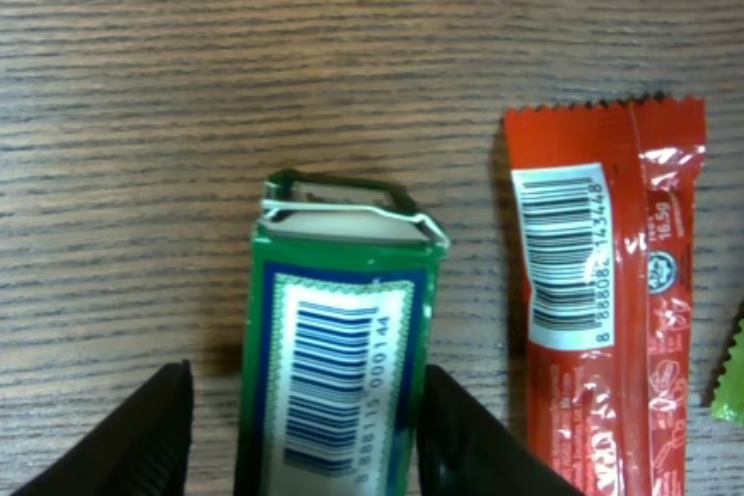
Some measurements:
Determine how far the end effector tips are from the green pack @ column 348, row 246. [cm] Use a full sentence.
The Euclidean distance from the gripper fingertips to the green pack @ column 348, row 246 is 3.6 cm.

